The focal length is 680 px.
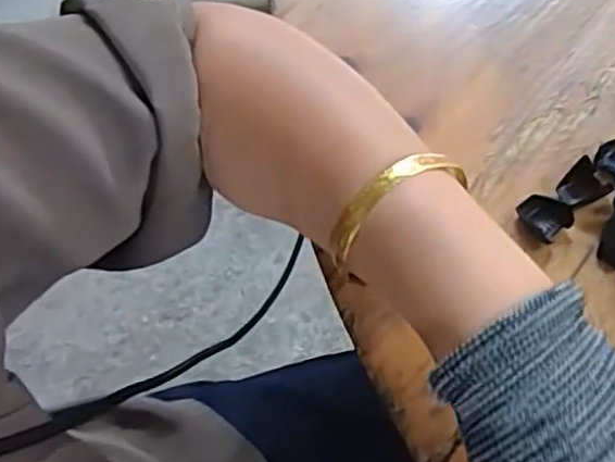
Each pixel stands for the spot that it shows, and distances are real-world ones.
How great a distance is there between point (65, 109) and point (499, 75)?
0.678 feet

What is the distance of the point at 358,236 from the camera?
0.760ft

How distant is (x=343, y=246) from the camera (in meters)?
0.238

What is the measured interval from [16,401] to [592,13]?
0.319 metres

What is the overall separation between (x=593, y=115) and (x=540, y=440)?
197mm

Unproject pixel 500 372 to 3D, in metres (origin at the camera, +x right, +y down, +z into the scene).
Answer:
(0.053, 0.038, 0.184)

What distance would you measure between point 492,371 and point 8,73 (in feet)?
0.590

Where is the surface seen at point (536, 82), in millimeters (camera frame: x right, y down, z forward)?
(120, -77, 333)

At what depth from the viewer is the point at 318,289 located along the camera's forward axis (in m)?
1.188

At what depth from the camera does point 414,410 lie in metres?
0.270

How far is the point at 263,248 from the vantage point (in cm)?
123.4

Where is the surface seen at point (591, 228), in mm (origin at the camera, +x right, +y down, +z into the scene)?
(127, 0, 288)

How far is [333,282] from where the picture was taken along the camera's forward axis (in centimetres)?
30.0

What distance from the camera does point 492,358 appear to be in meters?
0.185

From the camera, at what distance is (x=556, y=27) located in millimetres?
347

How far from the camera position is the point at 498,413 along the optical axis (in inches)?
7.19

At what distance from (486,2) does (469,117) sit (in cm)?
8.3
